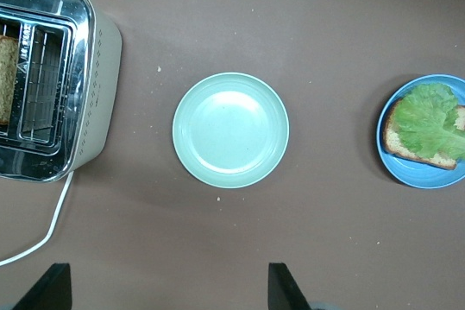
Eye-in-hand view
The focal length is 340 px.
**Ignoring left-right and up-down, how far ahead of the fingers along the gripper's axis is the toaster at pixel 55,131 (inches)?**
9.9 in

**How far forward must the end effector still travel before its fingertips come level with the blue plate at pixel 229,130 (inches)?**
16.9 in

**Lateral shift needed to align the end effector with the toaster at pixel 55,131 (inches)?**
6.2 in to the left

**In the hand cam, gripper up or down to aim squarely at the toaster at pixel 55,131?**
up

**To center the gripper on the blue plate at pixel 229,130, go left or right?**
right

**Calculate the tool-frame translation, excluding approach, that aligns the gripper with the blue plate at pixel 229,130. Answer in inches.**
3.0 in to the right, 1.8 in up

